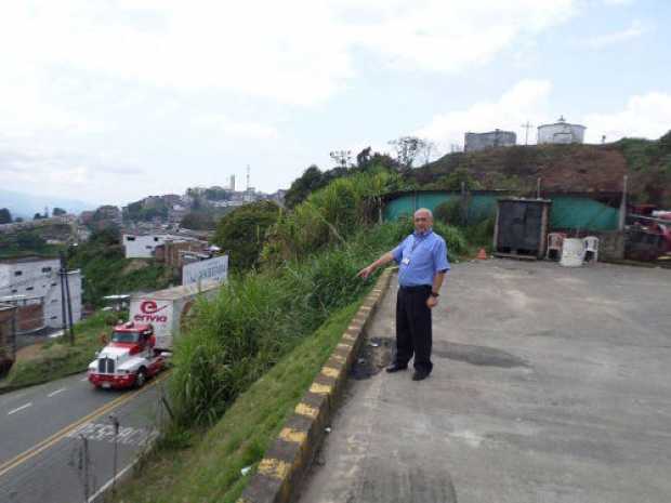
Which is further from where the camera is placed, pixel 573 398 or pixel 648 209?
pixel 648 209

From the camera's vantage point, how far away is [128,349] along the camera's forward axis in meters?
13.9

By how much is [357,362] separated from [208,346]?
3079 millimetres

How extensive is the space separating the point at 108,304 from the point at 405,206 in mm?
30158

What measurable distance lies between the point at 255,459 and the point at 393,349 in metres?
1.79

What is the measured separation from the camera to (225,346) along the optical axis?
6.45 metres

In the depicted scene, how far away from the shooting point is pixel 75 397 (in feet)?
45.0

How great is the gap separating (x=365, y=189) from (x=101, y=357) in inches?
384

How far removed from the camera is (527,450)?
270cm

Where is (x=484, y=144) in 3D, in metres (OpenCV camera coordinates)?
(17.25, -12.42, 50.41)

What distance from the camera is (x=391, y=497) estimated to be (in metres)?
2.25

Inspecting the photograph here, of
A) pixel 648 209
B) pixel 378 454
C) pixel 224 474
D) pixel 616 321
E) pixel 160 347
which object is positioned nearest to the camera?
pixel 378 454

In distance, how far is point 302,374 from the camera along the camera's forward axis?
438 centimetres

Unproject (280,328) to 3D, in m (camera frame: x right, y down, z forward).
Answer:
(-0.83, 1.17, 6.64)

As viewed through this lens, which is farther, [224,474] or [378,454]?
[224,474]

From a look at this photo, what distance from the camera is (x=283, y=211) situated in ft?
35.8

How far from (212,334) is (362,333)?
2.90 metres

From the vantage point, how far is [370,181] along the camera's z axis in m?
12.3

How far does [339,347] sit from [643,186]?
1961 centimetres

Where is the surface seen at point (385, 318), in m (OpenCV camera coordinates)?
(0.63, 0.85, 5.48)

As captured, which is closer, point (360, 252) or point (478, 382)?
point (478, 382)

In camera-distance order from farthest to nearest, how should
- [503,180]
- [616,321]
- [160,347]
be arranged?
[503,180]
[160,347]
[616,321]

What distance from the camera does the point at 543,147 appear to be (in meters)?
39.0
